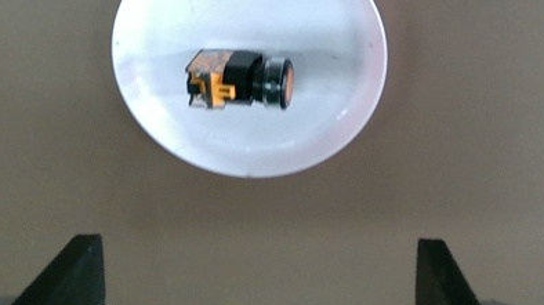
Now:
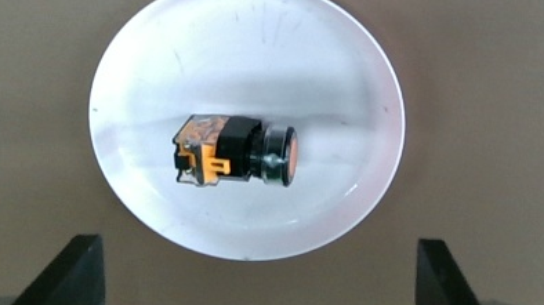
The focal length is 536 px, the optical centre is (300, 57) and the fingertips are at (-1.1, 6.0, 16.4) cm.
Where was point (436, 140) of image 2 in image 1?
[416, 74]
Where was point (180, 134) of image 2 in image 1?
[192, 64]
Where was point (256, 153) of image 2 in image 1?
[257, 80]
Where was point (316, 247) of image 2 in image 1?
[310, 166]
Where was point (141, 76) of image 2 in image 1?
[157, 14]
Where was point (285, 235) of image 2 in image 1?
[282, 155]
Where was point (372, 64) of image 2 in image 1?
[359, 5]
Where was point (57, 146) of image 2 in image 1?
[83, 76]
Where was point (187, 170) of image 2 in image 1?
[198, 95]
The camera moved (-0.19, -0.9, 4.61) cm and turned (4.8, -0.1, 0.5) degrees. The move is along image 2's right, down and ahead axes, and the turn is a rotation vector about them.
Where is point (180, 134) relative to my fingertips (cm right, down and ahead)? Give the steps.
Match in image 1: (192, 64)
Lens distortion: small
Without the rotation = (192, 64) rotated by (-4.8, 0.1, -0.5) degrees = (193, 110)
Parallax in y = 110 − 134 = -24 px
Pixels from centre = 110 − 57 = 53 px
Depth = (focal length × move down − pixels from centre × move ahead) ÷ parallax = (536 × (-0.9) − 53 × 4.61) ÷ (-24) = (-482.4 − 244.33) ÷ (-24) = -726.73 ÷ (-24) = 30.3 cm
Right of the camera = (x − centre x) × depth ÷ focal length = (180 − 300) × 30.3 ÷ 536 = -6.8 cm
Down from the camera = (y − centre y) × depth ÷ focal length = (134 − 57) × 30.3 ÷ 536 = 4.4 cm
From the fingertips = (right, down, depth) − fingertips = (-6.8, 4.4, 30.3) − (-1.1, 6.0, 16.4) = (-5.7, -1.6, 13.9) cm
Would the fingertips close on that exact spot? no
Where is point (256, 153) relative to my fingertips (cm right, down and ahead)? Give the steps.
Match in image 1: (257, 80)
Lens distortion: small
Without the rotation = (257, 80) rotated by (-4.8, 0.1, -0.5) degrees = (258, 126)
Parallax in y = 126 − 153 = -27 px
Pixels from centre = 126 − 57 = 69 px
Depth = (focal length × move down − pixels from centre × move ahead) ÷ parallax = (536 × (-0.9) − 69 × 4.61) ÷ (-27) = (-482.4 − 318.09) ÷ (-27) = -800.49 ÷ (-27) = 29.6 cm
Right of the camera = (x − centre x) × depth ÷ focal length = (256 − 300) × 29.6 ÷ 536 = -2.4 cm
Down from the camera = (y − centre y) × depth ÷ focal length = (153 − 57) × 29.6 ÷ 536 = 5.3 cm
From the fingertips = (right, down, depth) − fingertips = (-2.4, 5.3, 29.6) − (-1.1, 6.0, 16.4) = (-1.3, -0.7, 13.2) cm
Would the fingertips close on that exact spot? no
